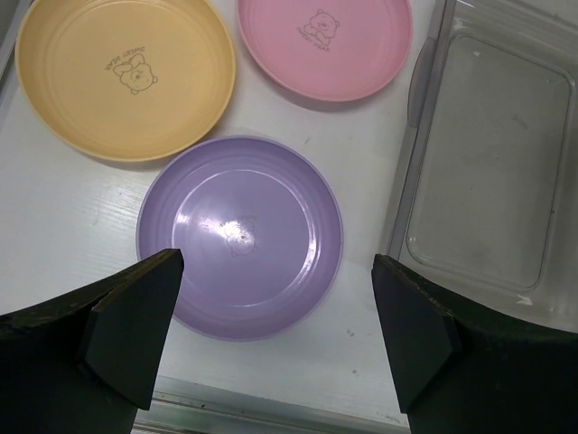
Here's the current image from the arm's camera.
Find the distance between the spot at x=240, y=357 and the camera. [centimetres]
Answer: 35.4 centimetres, roughly.
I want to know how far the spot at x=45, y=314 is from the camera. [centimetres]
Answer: Somewhere near 7.9 centimetres.
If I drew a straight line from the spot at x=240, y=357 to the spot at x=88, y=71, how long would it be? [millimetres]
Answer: roughly 324 millimetres
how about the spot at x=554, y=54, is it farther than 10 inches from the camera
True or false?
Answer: true
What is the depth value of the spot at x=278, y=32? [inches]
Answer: 15.4 inches from the camera.
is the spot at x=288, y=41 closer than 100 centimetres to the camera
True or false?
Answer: true
